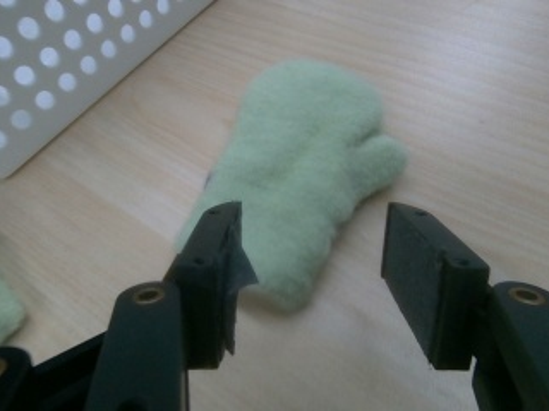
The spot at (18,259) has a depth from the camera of 16.9 centimetres.
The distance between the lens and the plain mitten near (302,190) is 15.5 centimetres.
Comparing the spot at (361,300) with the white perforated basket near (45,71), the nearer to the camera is the spot at (361,300).
